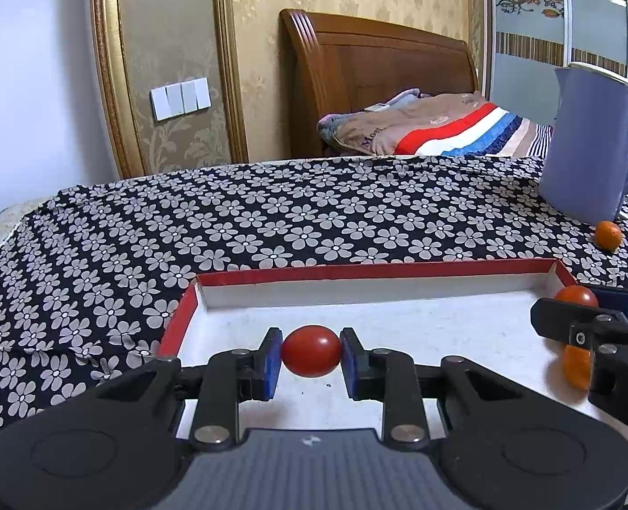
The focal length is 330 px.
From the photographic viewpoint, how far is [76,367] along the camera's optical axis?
212 millimetres

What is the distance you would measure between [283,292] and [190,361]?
0.286 ft

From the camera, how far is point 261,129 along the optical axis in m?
1.08

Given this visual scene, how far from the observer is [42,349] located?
0.707ft

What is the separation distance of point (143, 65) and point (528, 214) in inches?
35.53

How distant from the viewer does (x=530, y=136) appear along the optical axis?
59.19 inches

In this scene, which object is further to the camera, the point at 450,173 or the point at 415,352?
the point at 450,173

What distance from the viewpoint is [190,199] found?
43.8 cm

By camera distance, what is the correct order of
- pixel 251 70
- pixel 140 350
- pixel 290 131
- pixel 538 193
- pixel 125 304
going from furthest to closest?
pixel 290 131, pixel 251 70, pixel 538 193, pixel 125 304, pixel 140 350

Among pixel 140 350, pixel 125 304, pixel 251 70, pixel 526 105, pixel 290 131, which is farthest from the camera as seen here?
pixel 526 105

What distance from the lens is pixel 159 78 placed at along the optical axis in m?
0.73

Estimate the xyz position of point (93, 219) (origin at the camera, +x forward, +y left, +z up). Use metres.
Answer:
(0.417, 0.328, 0.053)

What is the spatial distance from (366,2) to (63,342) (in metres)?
1.63

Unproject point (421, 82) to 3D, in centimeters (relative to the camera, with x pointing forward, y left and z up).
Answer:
(152.0, -56.2, 90.1)

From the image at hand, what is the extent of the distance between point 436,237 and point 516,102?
10.915ft

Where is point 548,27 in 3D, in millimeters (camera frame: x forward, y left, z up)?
(2008, -2241, 2158)

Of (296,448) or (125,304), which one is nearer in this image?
(296,448)

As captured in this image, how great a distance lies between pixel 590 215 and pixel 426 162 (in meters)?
0.29

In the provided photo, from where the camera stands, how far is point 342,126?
40.59 inches

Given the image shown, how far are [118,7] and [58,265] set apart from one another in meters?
0.68

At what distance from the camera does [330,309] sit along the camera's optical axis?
258mm

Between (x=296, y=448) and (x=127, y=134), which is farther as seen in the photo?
(x=127, y=134)

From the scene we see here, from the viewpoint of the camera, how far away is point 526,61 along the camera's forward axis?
2.36m
